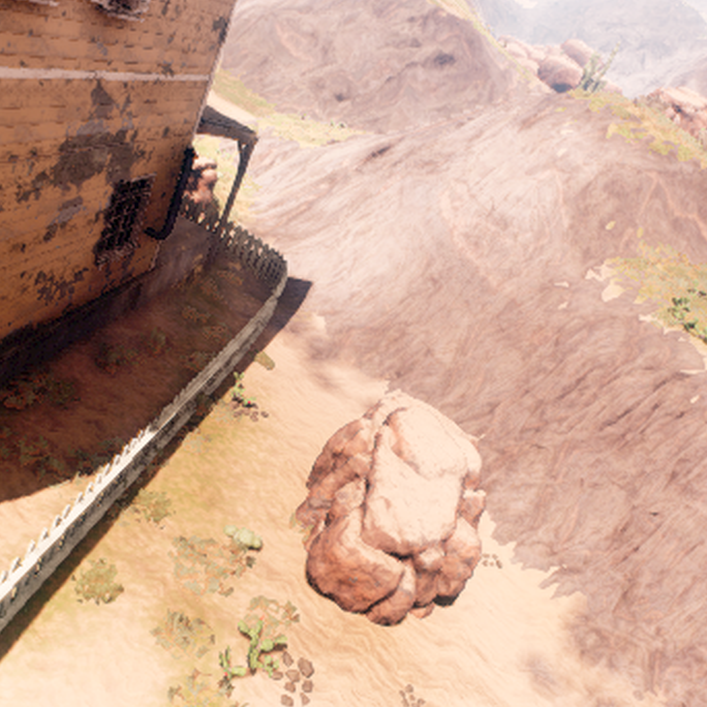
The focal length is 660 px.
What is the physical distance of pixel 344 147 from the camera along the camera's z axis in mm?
27511

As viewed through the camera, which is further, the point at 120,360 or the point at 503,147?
the point at 503,147

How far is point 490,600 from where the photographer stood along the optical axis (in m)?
11.6

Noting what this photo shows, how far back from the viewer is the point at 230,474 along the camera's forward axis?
37.2ft

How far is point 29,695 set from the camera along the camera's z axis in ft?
21.8

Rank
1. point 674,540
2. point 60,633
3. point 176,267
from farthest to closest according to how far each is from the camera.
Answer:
1. point 176,267
2. point 674,540
3. point 60,633

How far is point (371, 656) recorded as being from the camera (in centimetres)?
920

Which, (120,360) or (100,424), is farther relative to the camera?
(120,360)

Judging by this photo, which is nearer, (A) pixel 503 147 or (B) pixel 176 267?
(B) pixel 176 267

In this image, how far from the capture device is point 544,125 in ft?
66.8

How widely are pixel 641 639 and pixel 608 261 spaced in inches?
394

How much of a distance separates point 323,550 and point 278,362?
6692 millimetres

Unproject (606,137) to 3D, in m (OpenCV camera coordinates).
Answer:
(7.25, -6.03, 20.14)

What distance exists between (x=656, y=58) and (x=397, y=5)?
42540 mm

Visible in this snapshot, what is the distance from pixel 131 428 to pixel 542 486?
27.1 ft

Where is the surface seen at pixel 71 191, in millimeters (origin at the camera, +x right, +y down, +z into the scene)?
(-4096, -2279, 9868)

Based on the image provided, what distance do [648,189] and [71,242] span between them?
15761 millimetres

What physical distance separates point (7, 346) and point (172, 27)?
543 centimetres

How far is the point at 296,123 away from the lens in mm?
31720

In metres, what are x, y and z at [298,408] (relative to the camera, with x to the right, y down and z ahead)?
(-1.20, 1.26, 14.32)

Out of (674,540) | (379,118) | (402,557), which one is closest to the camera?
(402,557)

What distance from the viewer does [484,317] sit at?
1719 cm

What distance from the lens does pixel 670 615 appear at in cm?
1175
